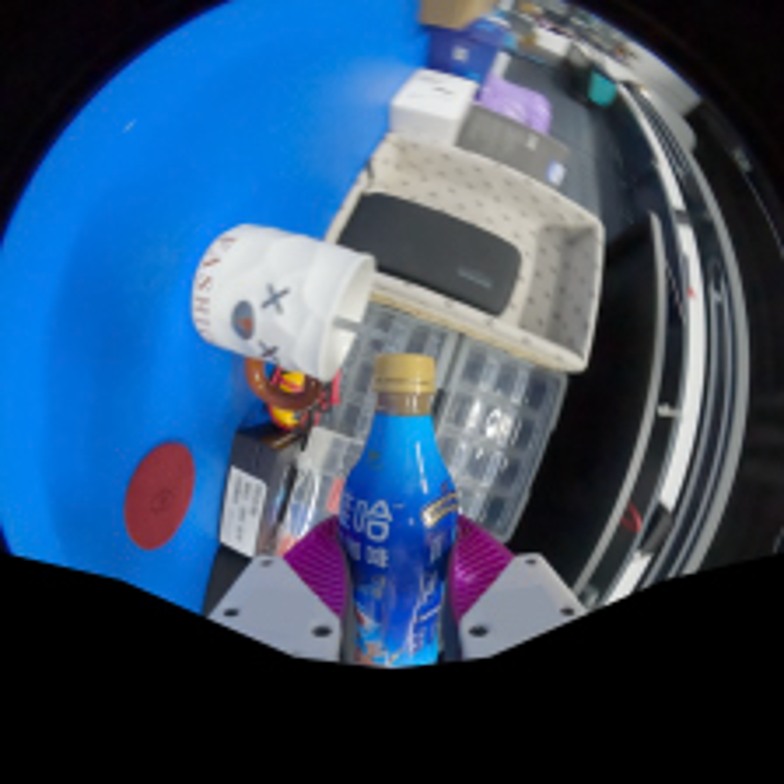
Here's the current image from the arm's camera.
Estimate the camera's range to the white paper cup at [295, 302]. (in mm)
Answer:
Roughly 135 millimetres
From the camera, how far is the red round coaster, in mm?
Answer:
Roughly 156 millimetres
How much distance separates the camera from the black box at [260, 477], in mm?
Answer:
Roughly 274 millimetres
